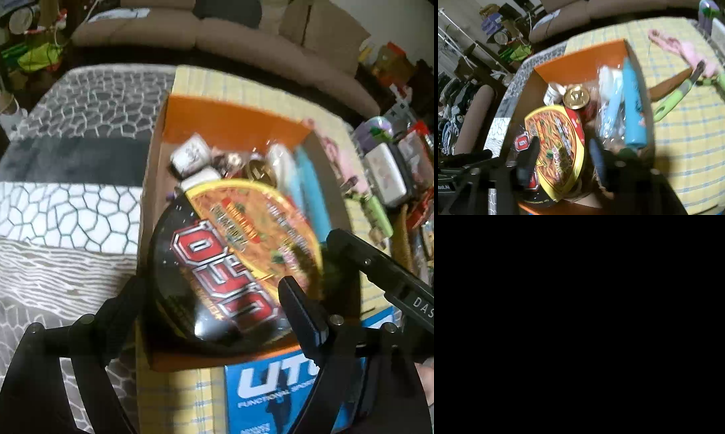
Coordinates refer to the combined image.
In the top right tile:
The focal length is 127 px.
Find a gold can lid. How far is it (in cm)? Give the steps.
Location: (576, 97)
Opposite edges: (563, 100), (589, 94)
Size in pixels = √((589 - 563)² + (100 - 94)²) = 27 px
True size ≈ 4.8 cm
Distance = focal length · true size / size in pixels = 127 · 4.8 / 27 = 22.6 cm
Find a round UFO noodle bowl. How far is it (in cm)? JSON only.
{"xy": [556, 143], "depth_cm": 16.6}
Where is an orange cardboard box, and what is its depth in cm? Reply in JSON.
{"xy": [581, 61], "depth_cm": 26.6}
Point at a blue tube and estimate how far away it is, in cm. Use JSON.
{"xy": [633, 106], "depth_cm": 16.1}
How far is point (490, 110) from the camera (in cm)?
91.2
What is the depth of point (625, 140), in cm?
14.9
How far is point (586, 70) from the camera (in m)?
0.282
